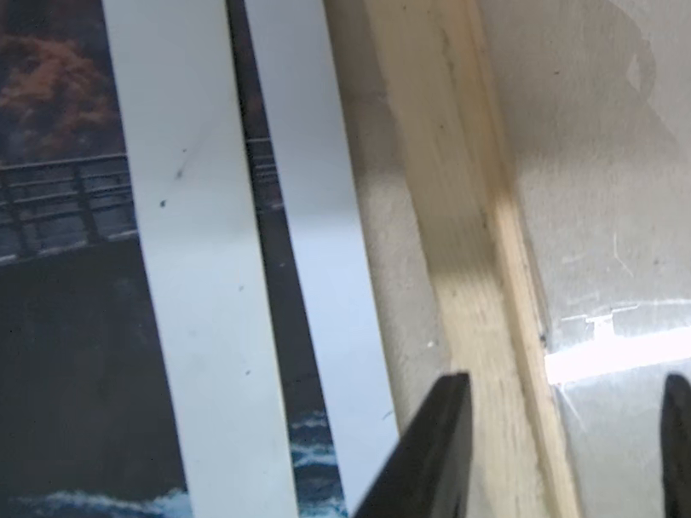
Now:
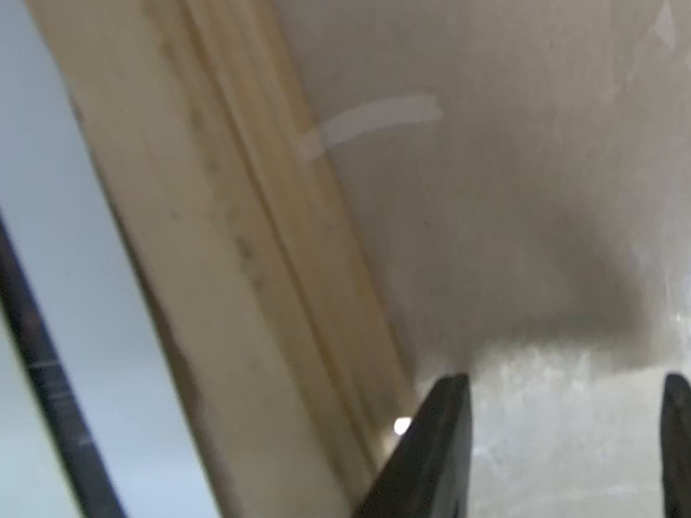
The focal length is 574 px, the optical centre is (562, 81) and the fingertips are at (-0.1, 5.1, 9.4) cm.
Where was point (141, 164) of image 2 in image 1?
out of view
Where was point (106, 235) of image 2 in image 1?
[322, 44]
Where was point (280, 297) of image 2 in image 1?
[464, 83]
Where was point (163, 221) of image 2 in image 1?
[395, 12]
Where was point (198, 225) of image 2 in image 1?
[420, 17]
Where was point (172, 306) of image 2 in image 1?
[390, 76]
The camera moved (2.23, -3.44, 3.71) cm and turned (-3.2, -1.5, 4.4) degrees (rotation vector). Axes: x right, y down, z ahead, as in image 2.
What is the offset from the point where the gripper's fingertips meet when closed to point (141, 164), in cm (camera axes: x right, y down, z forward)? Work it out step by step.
In image 1: out of view, so can't triangulate
Depth ~ 7.6 cm
Right of the camera = (x - centre x) * depth / focal length = (141 - 562) * 7.6 / 574 = -5.6 cm
Down from the camera = (y - centre y) * depth / focal length = (164 - 81) * 7.6 / 574 = 1.1 cm
From the fingertips = (right, down, depth) - fingertips = (-5.6, 1.1, 7.6) - (-0.1, 5.1, 9.4) = (-5.5, -4.0, -1.8) cm
Between the fingers? no
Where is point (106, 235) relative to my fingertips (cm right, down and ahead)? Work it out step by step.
In image 1: (322, 44)
Lens distortion: small
Without the rotation = (322, 44) rotated by (3.2, 1.5, -4.4) degrees = (335, 30)
Parallax in x = 335 - 106 = 229 px
Pixels from centre = 335 - 562 = -227 px
Depth = (focal length * move right - pixels from centre * move ahead) / parallax = (574 * 2.23 - (-227) * 3.71) / 229 = (1280.02 - (-842.17)) / 229 = 2122.19 / 229 = 9.3 cm
Right of the camera ~ -7.4 cm
Down from the camera ~ 2.3 cm
From the fingertips = (right, down, depth) - fingertips = (-7.4, 2.3, 9.3) - (-0.1, 5.1, 9.4) = (-7.3, -2.8, -0.1) cm
Between the fingers? no
